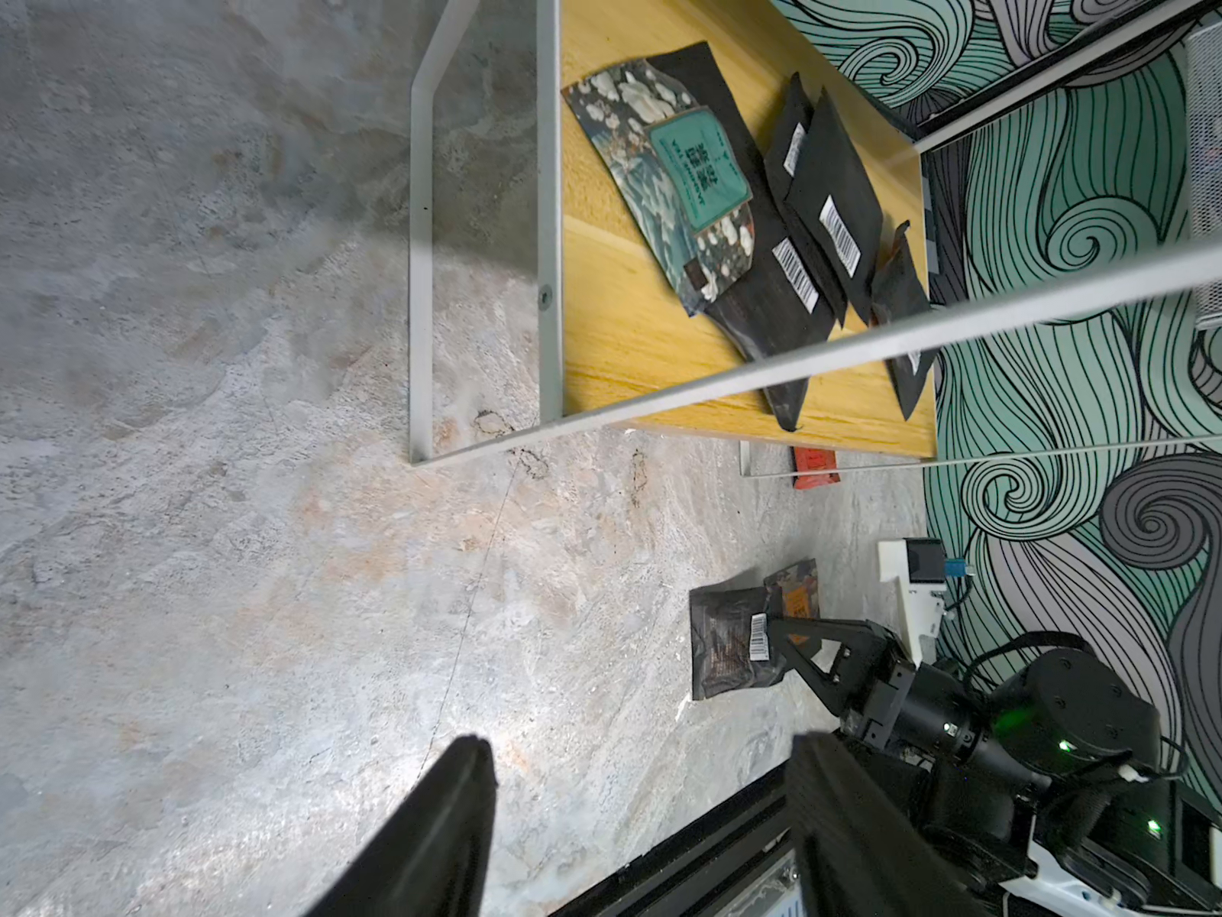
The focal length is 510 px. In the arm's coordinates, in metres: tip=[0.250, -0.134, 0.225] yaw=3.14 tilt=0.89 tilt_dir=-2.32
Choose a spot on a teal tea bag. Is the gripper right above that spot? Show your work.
Teal tea bag: pixel (680, 173)
Spot straight below the gripper: (366, 622)
Error right in the picture ≈ 0.053 m
Error up in the picture ≈ 0.158 m
Picture right, in the arm's axes = (cos(yaw), sin(yaw)) = (cos(3.14), sin(3.14)) = (-1.000, 0.002)
Picture up, in the arm's axes = (-sin(yaw), cos(yaw)) = (-0.002, -1.000)
Move = error right × picture right + error up × picture up = 0.053 × (-1.000, 0.002) + 0.158 × (-0.002, -1.000) = (-0.053, -0.158) m
Target = tip + move = (0.250, -0.134) + (-0.053, -0.158) = (0.197, -0.292) m
Length of the move = √((-0.053)² + (-0.158)²) = 0.167 m
Lined up (within 0.02 m)? 0.167 ≥ 0.02, so no
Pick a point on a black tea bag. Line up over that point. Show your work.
Black tea bag: pixel (726, 659)
Spot straight below the gripper: (366, 622)
Error right in the picture ≈ 0.274 m
Error up in the picture ≈ -0.054 m
Picture right, in the arm's axes = (cos(yaw), sin(yaw)) = (cos(3.14), sin(3.14)) = (-1.000, 0.002)
Picture up, in the arm's axes = (-sin(yaw), cos(yaw)) = (-0.002, -1.000)
Move = error right × picture right + error up × picture up = 0.274 × (-1.000, 0.002) + (-0.054) × (-0.002, -1.000) = (-0.274, 0.055) m
Target = tip + move = (0.250, -0.134) + (-0.274, 0.055) = (-0.024, -0.079) m
Length of the move = √((-0.274)² + 0.055²) = 0.279 m
Lined up before moving (within 0.02 m)? 0.279 ≥ 0.02, so no
